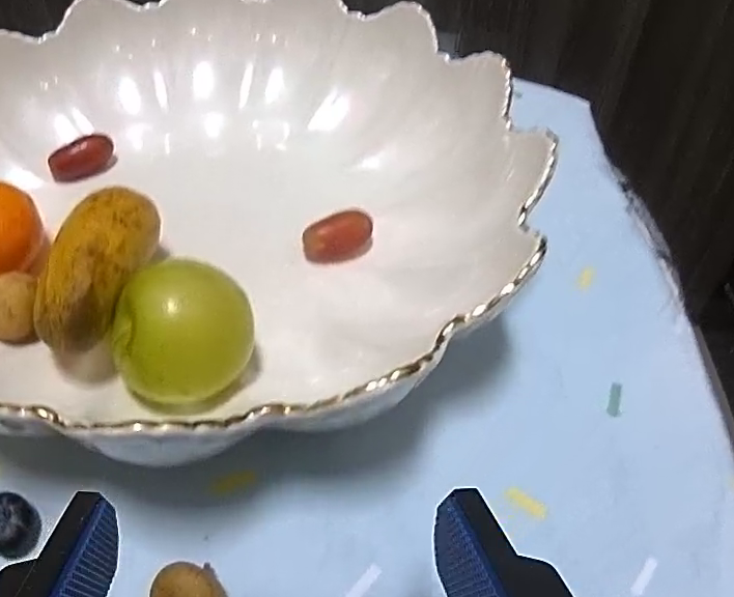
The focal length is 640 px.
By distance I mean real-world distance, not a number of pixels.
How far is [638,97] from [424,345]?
0.543m

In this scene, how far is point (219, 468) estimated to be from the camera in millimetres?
205

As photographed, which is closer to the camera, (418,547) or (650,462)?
(418,547)

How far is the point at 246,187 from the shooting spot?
0.975ft

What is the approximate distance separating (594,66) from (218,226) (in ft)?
1.520

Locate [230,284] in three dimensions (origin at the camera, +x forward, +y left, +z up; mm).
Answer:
(200, 43, 5)

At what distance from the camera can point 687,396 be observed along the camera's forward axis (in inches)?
9.14

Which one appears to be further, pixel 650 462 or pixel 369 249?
pixel 369 249

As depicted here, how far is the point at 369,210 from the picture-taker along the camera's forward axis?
0.289m

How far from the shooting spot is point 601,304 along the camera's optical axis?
0.264m

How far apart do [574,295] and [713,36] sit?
1.530 ft

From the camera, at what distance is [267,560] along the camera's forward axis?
0.607 ft

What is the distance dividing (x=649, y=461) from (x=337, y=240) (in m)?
0.150

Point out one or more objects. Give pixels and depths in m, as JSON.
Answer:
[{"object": "blue cloth-covered table", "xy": [577, 450], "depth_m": 0.218}, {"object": "scalloped bowl", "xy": [474, 109], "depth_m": 0.273}]

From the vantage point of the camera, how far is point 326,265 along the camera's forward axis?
265mm

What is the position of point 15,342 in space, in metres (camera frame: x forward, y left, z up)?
(0.218, 0.134, -0.016)

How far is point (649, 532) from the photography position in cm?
19.7

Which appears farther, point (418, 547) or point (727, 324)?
point (727, 324)
